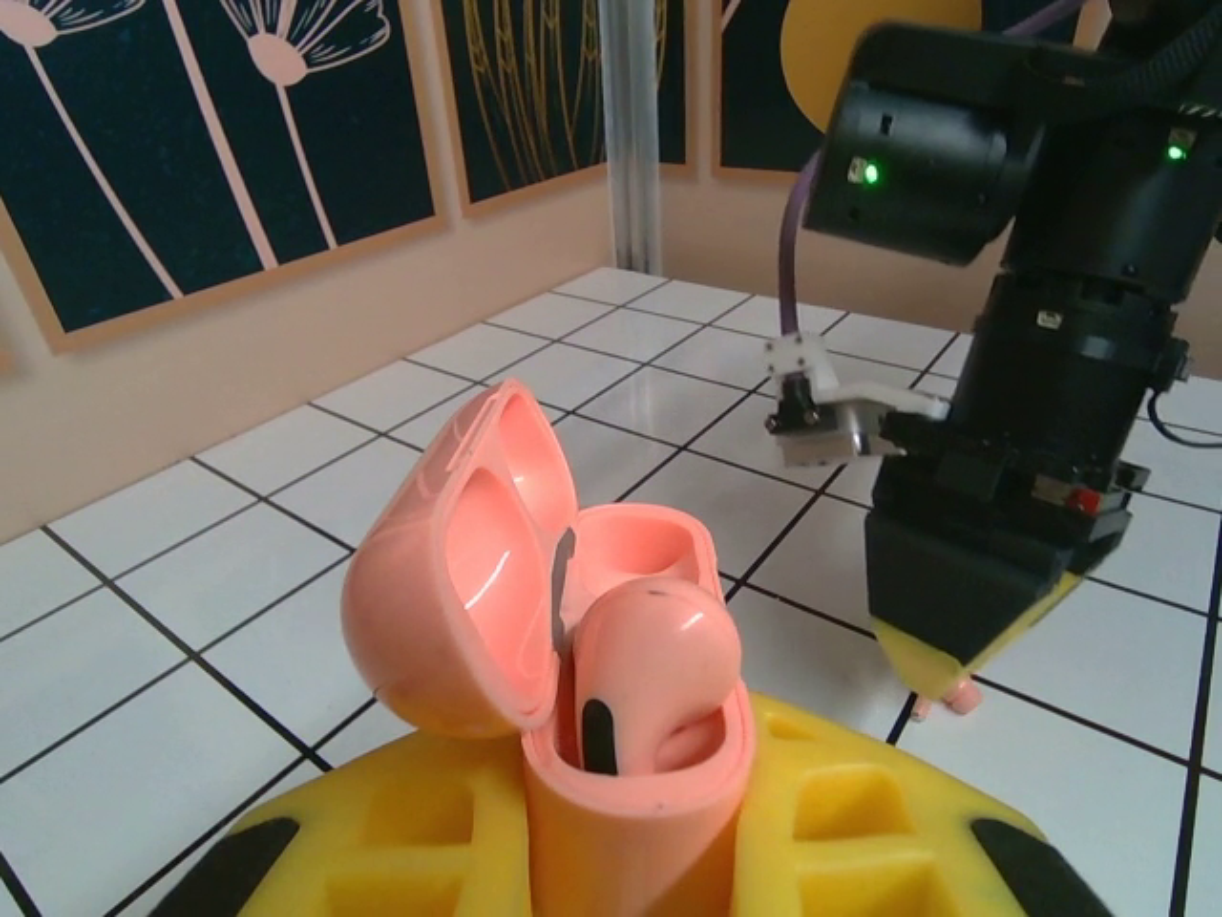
Query: With respect to the salmon-pink earbud seen at x=655, y=644, what is the relative position of the salmon-pink charging case seen at x=455, y=612 along the camera's left/right, up/down and forward/back axes? Use inches.
Result: Left 0.6 in; up 0.2 in; back 0.4 in
Query: is a 1 in opening between the fingers wide enough for the salmon-pink earbud? Return a boolean.
Result: True
